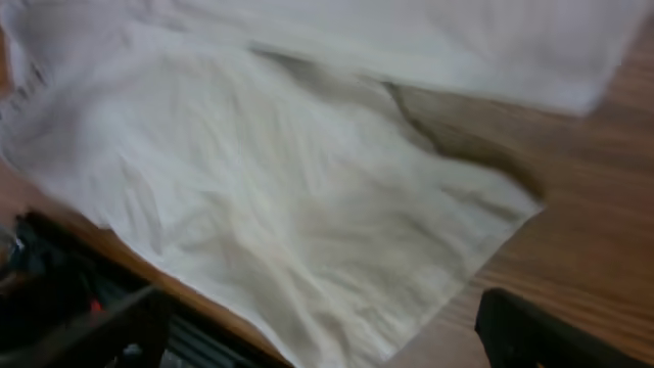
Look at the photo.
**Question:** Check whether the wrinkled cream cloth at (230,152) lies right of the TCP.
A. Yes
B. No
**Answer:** B

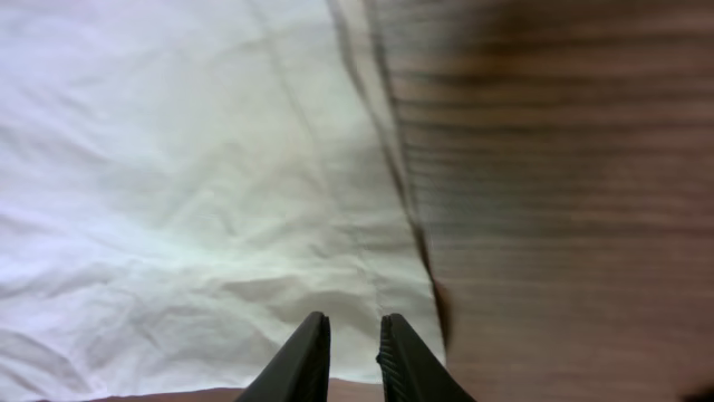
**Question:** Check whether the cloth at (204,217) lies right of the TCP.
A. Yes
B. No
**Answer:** B

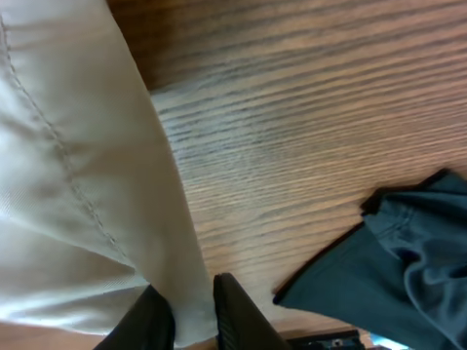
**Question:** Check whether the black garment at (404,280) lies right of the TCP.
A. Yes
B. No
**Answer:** A

